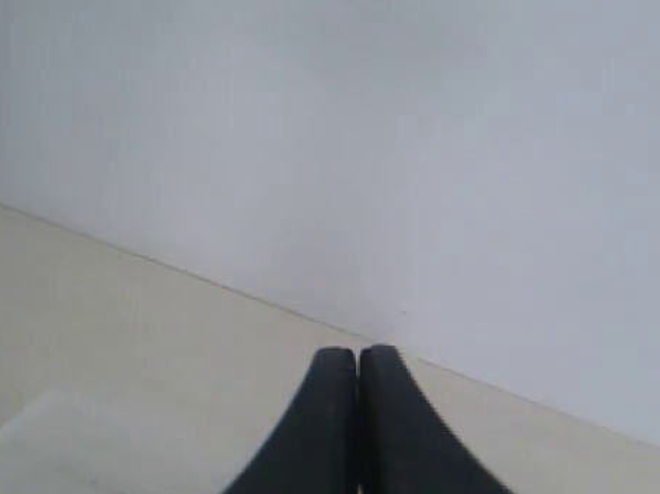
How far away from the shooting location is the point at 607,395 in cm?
59.0

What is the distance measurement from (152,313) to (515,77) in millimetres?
365

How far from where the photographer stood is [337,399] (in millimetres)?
98

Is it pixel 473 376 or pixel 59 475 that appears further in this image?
pixel 473 376

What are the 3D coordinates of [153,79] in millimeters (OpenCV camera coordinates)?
(-146, -138, 585)

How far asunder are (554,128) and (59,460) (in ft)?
1.32

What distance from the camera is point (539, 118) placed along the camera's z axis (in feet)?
1.60

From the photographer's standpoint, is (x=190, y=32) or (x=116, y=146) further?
(x=116, y=146)

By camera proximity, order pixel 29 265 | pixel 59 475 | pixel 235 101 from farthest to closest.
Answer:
pixel 29 265 → pixel 235 101 → pixel 59 475

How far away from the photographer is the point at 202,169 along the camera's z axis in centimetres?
61.4

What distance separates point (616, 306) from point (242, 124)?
1.068 feet

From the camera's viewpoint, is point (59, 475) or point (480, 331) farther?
point (480, 331)

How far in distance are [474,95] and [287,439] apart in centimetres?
43.9

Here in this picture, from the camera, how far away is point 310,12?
1.653ft

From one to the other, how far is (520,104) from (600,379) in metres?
0.24

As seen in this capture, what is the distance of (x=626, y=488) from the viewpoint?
56.5 cm

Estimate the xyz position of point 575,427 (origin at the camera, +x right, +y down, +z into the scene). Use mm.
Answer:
(208, 152, 612)

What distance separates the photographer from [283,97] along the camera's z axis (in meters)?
0.55

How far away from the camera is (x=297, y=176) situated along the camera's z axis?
0.58 metres

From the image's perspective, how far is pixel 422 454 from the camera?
3.31 inches

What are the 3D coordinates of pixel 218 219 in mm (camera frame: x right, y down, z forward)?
(-100, -25, 637)

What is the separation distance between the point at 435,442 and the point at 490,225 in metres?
0.47

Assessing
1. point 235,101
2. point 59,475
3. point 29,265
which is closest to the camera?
point 59,475
